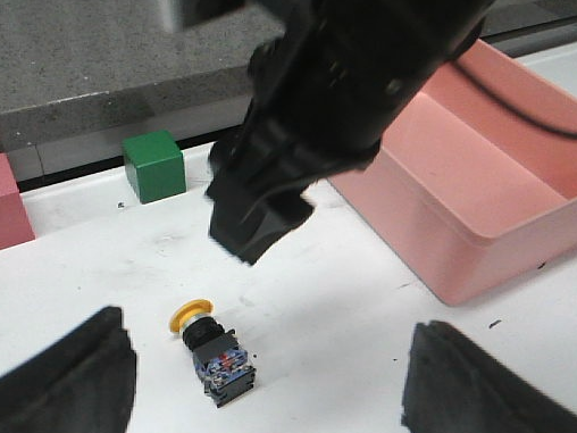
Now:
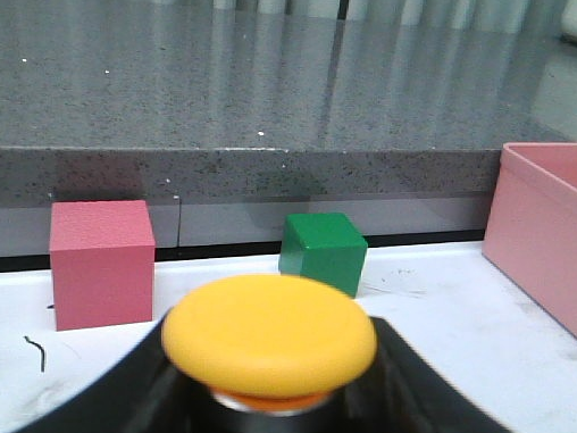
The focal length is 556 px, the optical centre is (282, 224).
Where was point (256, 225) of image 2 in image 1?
[101, 149]
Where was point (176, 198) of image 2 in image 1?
[30, 144]
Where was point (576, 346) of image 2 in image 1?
[334, 197]
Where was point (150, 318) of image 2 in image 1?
[33, 238]
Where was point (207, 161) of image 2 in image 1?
[45, 113]
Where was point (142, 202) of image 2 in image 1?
[3, 155]
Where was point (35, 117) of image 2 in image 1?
out of view
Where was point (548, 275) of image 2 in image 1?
hidden
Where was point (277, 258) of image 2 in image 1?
[125, 170]
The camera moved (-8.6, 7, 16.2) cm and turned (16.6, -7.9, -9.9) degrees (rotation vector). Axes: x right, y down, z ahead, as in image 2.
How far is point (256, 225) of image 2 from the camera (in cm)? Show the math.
Same point in image 1: (101, 149)
Lens distortion: small
Without the rotation = (101, 149) rotated by (-16.6, 7.9, 9.9) degrees = (184, 288)
Disparity in x = 184 − 256 = -72 px
Pixels from centre = 184 − 282 = -98 px
Depth = (focal length × move right − pixels from centre × move ahead) / disparity = (556 × (-8.6) − (-98) × 16.2) / (-72) = (-4781.6 − (-1587.6)) / (-72) = -3194 / (-72) = 44.4 cm
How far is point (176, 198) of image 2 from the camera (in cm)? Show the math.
Same point in image 1: (30, 144)
Lens distortion: small
Without the rotation = (30, 144) rotated by (-16.6, 7.9, 9.9) degrees = (122, 272)
Disparity in y = 272 − 198 = 74 px
Pixels from centre = 272 − 224 = 48 px
Depth = (focal length × move down − pixels from centre × move ahead) / disparity = (556 × 7 − 48 × 16.2) / 74 = (3892 − 777.6) / 74 = 3114.4 / 74 = 42.1 cm
